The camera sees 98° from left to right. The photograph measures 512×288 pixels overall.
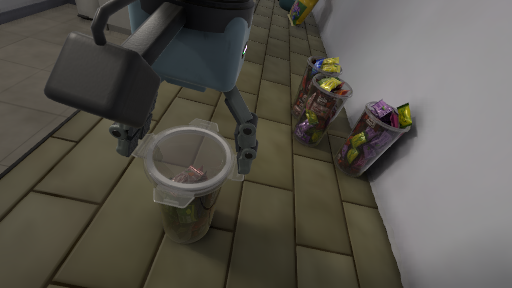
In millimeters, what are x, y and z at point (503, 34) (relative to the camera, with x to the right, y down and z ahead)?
(324, -143, 293)

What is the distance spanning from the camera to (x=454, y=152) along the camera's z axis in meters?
0.321

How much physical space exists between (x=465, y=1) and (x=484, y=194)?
31.2 centimetres

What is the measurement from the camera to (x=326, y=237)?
0.372 metres

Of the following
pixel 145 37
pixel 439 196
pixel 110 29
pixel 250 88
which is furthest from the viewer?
pixel 110 29

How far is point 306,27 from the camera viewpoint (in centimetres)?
125.2

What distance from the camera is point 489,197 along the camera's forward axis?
266 millimetres

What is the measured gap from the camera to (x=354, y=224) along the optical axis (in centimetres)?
40.3

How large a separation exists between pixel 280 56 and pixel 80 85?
0.877 metres

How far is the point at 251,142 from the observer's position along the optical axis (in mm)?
208

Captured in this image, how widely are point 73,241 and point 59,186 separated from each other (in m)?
0.095

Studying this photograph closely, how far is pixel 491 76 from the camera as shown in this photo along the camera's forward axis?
0.970ft

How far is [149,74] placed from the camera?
82 mm

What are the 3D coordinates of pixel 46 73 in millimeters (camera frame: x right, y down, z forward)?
(-1514, -509, 1620)

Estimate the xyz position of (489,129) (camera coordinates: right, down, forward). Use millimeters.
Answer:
(295, -18, 283)

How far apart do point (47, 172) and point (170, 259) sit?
0.773 ft

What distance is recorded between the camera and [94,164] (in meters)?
0.368

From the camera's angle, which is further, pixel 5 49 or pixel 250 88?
pixel 5 49

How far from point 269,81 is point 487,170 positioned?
547mm

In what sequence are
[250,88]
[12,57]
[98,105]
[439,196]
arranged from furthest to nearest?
[12,57], [250,88], [439,196], [98,105]

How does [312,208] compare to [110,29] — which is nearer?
[312,208]

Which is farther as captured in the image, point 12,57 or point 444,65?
point 12,57

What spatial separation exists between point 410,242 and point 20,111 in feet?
6.389
